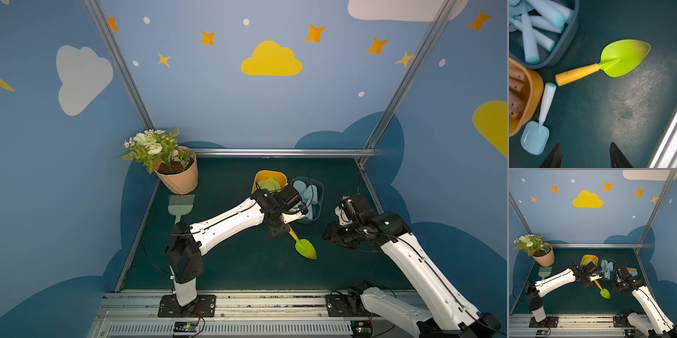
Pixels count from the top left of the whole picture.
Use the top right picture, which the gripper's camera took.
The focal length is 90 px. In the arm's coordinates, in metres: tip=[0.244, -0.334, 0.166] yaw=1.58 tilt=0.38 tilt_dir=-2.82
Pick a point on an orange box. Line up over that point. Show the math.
Orange box: at (537, 93)
Spot straight below the gripper: (592, 102)
Offset right in the image: about -0.121 m
Offset up in the image: about 0.029 m
Image right, in the arm's axes = (cos(yaw), sin(yaw)) = (cos(1.58), sin(1.58)) = (-0.009, 1.000)
Image up, in the arm's axes = (-sin(yaw), cos(yaw)) = (-1.000, -0.009)
Move = offset right * image right + offset up * image up = -0.121 * (-0.009, 1.000) + 0.029 * (-1.000, -0.009) = (-0.028, -0.121) m
Goal = tip + move = (0.244, -0.334) + (-0.028, -0.121) = (0.216, -0.455) m
Length of the move = sqrt((-0.028)^2 + (-0.121)^2) = 0.124 m
Lined up before the move (within 0.02 m)? 0.124 >= 0.02, so no
